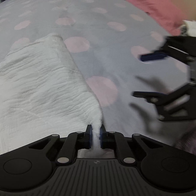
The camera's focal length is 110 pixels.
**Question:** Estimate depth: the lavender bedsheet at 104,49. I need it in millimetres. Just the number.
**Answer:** 239

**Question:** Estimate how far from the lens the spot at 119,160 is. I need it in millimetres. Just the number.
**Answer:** 60

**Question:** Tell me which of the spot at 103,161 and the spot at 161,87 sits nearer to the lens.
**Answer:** spot at 103,161

